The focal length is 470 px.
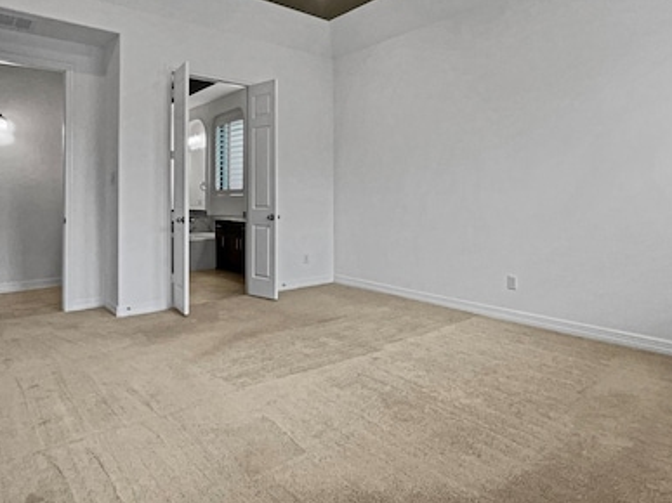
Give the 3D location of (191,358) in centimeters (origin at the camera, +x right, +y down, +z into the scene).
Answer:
(-101, 74, 341)

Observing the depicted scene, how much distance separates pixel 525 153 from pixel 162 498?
3.74 metres

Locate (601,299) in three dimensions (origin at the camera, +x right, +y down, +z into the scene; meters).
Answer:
(2.14, 0.37, 3.73)

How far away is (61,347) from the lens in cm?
365

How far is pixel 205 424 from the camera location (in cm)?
244

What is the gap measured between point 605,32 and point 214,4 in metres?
3.66

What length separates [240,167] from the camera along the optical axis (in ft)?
25.6

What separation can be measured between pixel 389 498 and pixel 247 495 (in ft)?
1.78

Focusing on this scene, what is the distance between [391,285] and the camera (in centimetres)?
551

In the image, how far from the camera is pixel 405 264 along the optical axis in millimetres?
5328

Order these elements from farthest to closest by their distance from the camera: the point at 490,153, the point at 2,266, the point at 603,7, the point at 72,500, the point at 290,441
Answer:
the point at 2,266 > the point at 490,153 > the point at 603,7 > the point at 290,441 > the point at 72,500

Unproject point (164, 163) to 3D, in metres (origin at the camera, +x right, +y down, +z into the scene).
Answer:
(-1.75, -0.91, 4.75)

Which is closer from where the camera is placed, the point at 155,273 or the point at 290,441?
the point at 290,441

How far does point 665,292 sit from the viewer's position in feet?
11.1

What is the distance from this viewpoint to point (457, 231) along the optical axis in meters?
4.76

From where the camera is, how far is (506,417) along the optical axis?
8.14 feet

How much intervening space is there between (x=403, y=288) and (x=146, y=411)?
3.33 meters

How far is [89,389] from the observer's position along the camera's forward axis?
287 centimetres

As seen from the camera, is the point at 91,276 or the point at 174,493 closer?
the point at 174,493

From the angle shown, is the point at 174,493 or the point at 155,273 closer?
the point at 174,493

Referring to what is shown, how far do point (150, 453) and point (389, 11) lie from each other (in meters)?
4.64

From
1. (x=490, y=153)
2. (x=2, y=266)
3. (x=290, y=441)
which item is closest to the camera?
(x=290, y=441)

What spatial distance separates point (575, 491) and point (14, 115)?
273 inches
